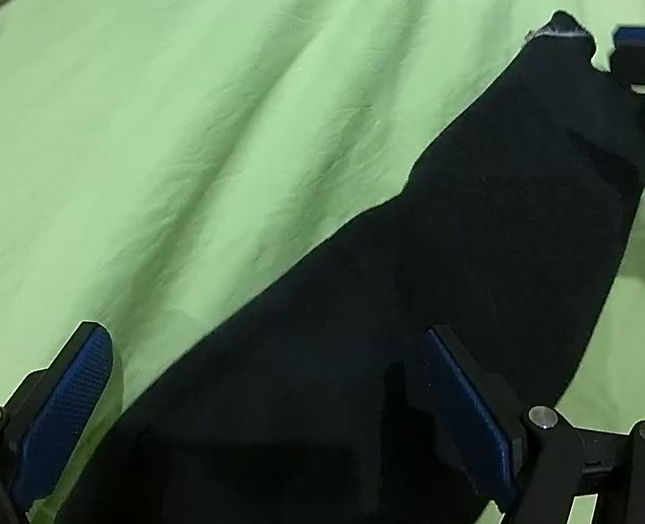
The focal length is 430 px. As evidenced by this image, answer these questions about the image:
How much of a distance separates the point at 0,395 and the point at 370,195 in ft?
0.59

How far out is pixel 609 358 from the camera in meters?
0.19

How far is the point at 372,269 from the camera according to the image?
165mm

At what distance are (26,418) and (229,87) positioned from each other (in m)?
0.17

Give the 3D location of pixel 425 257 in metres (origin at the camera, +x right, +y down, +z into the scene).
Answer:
(0.041, -0.001, 0.170)

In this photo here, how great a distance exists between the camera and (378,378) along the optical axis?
0.503 ft

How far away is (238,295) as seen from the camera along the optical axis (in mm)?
166

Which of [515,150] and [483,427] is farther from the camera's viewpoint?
[515,150]

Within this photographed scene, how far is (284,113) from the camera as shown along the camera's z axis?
0.622 feet

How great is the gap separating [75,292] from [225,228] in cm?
6.6

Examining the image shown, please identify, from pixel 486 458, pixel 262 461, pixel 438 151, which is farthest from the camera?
pixel 438 151

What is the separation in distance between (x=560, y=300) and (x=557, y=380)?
1.42 inches

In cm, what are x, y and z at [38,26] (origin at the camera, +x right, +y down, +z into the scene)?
(-14.6, -12.0, 16.4)

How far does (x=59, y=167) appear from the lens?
6.19 inches

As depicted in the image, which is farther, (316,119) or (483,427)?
(316,119)

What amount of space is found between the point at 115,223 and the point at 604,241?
0.23 metres

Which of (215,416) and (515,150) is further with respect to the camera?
(515,150)

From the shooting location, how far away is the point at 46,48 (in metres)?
0.16

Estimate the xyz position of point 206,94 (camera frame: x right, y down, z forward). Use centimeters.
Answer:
(-5.1, -7.5, 17.9)

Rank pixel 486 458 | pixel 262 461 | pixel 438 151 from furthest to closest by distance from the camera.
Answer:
1. pixel 438 151
2. pixel 262 461
3. pixel 486 458

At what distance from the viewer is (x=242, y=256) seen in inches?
6.71

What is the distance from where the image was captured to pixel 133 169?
0.17 meters

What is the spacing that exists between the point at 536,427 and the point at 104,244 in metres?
0.16
